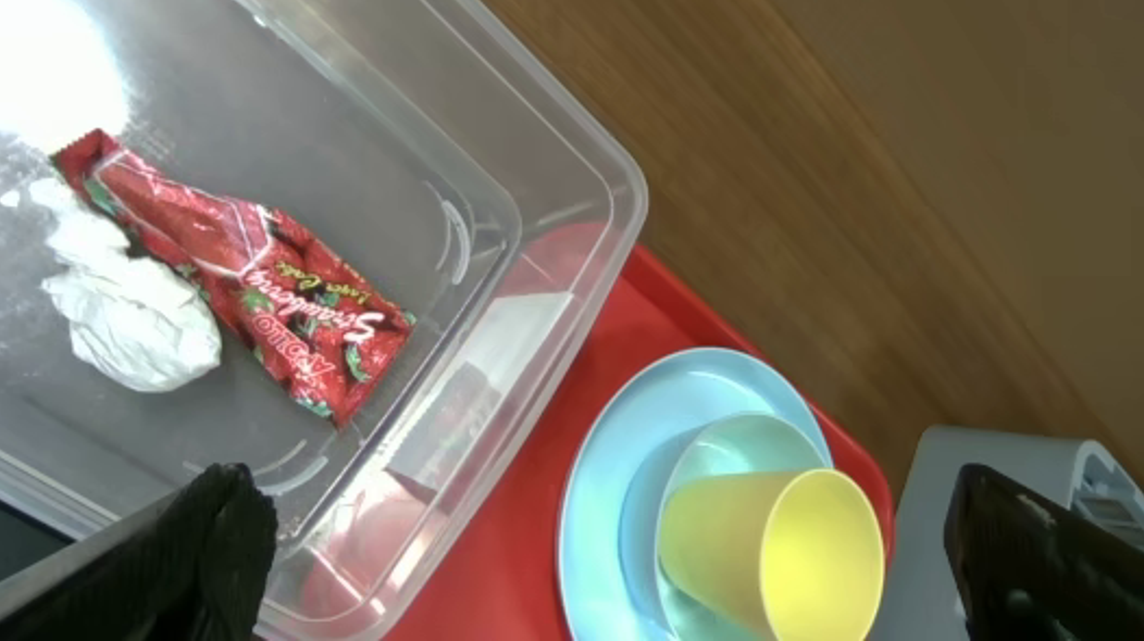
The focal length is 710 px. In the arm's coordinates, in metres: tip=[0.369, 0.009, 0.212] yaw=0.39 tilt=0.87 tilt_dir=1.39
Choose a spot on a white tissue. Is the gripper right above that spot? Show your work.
White tissue: pixel (142, 327)
Going straight down, the gripper lands at: (300, 448)
Error right in the picture: about -0.059 m
Error up in the picture: about 0.038 m
Picture right, in the arm's axes = (cos(yaw), sin(yaw)) = (cos(0.39), sin(0.39)) = (0.925, 0.380)
Picture up, in the arm's axes = (-sin(yaw), cos(yaw)) = (-0.380, 0.925)
Move = error right * picture right + error up * picture up = -0.059 * (0.925, 0.380) + 0.038 * (-0.380, 0.925) = (-0.069, 0.013) m
Target = tip + move = (0.369, 0.009) + (-0.069, 0.013) = (0.300, 0.022) m
Length of the move = sqrt((-0.069)^2 + 0.013^2) = 0.070 m
Lined up (within 0.02 m)? 0.070 >= 0.02, so no
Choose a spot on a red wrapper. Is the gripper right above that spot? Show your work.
Red wrapper: pixel (320, 329)
Going straight down, the gripper lands at: (300, 448)
Error right in the picture: about 0.000 m
Error up in the picture: about 0.045 m
Picture right, in the arm's axes = (cos(yaw), sin(yaw)) = (cos(0.39), sin(0.39)) = (0.925, 0.380)
Picture up, in the arm's axes = (-sin(yaw), cos(yaw)) = (-0.380, 0.925)
Move = error right * picture right + error up * picture up = 0.000 * (0.925, 0.380) + 0.045 * (-0.380, 0.925) = (-0.017, 0.042) m
Target = tip + move = (0.369, 0.009) + (-0.017, 0.042) = (0.352, 0.051) m
Length of the move = sqrt((-0.017)^2 + 0.042^2) = 0.045 m
Lined up (within 0.02 m)? 0.045 >= 0.02, so no
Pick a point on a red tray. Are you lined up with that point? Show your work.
Red tray: pixel (490, 598)
Going straight down, the gripper lands at: (300, 448)
Error right in the picture: about 0.084 m
Error up in the picture: about -0.064 m
Picture right, in the arm's axes = (cos(yaw), sin(yaw)) = (cos(0.39), sin(0.39)) = (0.925, 0.380)
Picture up, in the arm's axes = (-sin(yaw), cos(yaw)) = (-0.380, 0.925)
Move = error right * picture right + error up * picture up = 0.084 * (0.925, 0.380) + (-0.064) * (-0.380, 0.925) = (0.102, -0.027) m
Target = tip + move = (0.369, 0.009) + (0.102, -0.027) = (0.471, -0.018) m
Length of the move = sqrt(0.102^2 + (-0.027)^2) = 0.106 m
Lined up (within 0.02 m)? 0.106 >= 0.02, so no
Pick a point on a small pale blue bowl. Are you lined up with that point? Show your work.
Small pale blue bowl: pixel (751, 442)
Going straight down, the gripper lands at: (300, 448)
Error right in the picture: about 0.208 m
Error up in the picture: about 0.003 m
Picture right, in the arm's axes = (cos(yaw), sin(yaw)) = (cos(0.39), sin(0.39)) = (0.925, 0.380)
Picture up, in the arm's axes = (-sin(yaw), cos(yaw)) = (-0.380, 0.925)
Move = error right * picture right + error up * picture up = 0.208 * (0.925, 0.380) + 0.003 * (-0.380, 0.925) = (0.191, 0.082) m
Target = tip + move = (0.369, 0.009) + (0.191, 0.082) = (0.560, 0.091) m
Length of the move = sqrt(0.191^2 + 0.082^2) = 0.208 m
Lined up (within 0.02 m)? 0.208 >= 0.02, so no
